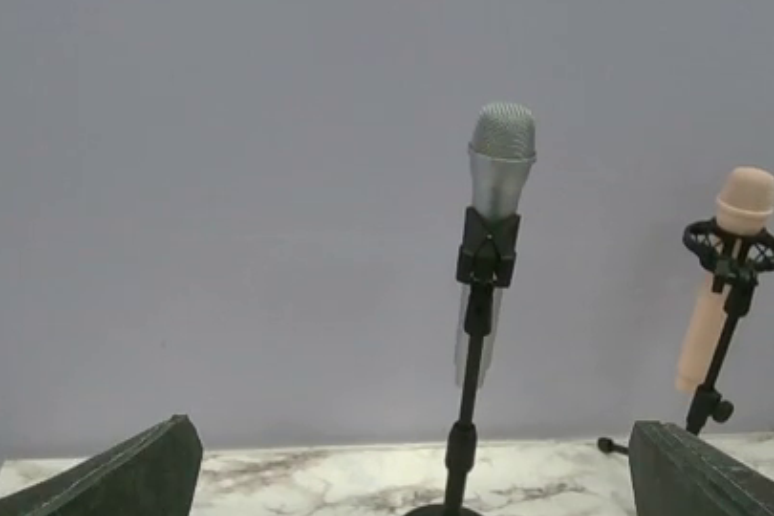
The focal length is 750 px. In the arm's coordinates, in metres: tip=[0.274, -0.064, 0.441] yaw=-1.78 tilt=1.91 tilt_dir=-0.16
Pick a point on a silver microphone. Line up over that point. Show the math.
Silver microphone: at (499, 169)
Where the gripper would land: below the picture
Error right in the picture ≈ 0.046 m
Error up in the picture ≈ 0.397 m
Picture right, in the arm's axes = (cos(yaw), sin(yaw)) = (cos(-1.78), sin(-1.78)) = (-0.208, -0.978)
Picture up, in the arm's axes = (-sin(yaw), cos(yaw)) = (0.978, -0.208)
Move = error right × picture right + error up × picture up = 0.046 × (-0.208, -0.978) + 0.397 × (0.978, -0.208) = (0.379, -0.128) m
Target = tip + move = (0.274, -0.064) + (0.379, -0.128) = (0.653, -0.192) m
Length of the move = √(0.379² + (-0.128)²) = 0.400 m
Lined up before moving (within 0.02 m)? 0.400 ≥ 0.02, so no
